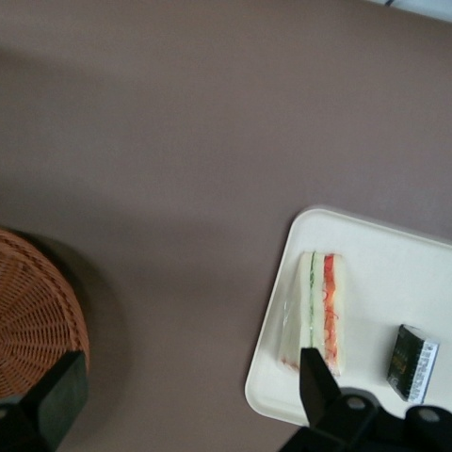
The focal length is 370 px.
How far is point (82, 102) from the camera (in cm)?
44.4
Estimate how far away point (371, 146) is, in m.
0.439
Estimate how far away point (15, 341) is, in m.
0.444
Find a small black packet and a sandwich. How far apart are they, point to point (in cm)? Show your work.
Small black packet: at (411, 362), depth ~ 40.6 cm
Sandwich: at (320, 314), depth ~ 38.3 cm
Difference in the image plane ~ 12.3 cm
Depth difference = 40.6 - 38.3 = 2.3 cm
Straight-line distance = sqrt(difference in the image plane**2 + depth difference**2) = sqrt(12.3**2 + 2.3**2) = 12.5 cm
